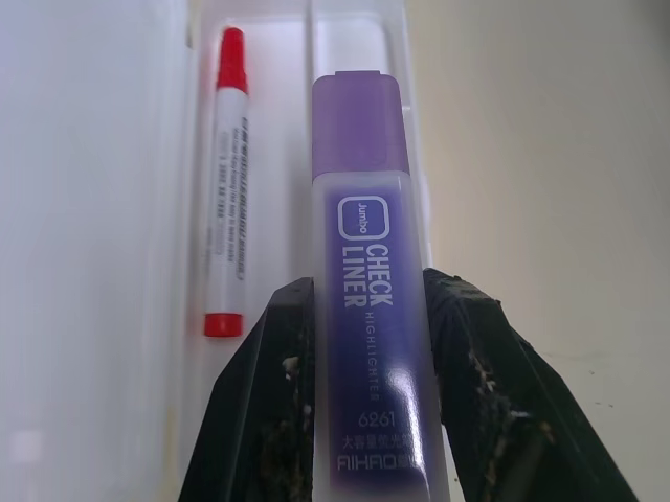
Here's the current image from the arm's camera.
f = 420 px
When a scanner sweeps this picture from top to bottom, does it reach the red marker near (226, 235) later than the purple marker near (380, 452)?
No
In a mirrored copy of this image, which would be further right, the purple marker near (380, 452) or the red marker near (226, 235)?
The red marker
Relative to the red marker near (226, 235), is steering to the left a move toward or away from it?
Toward
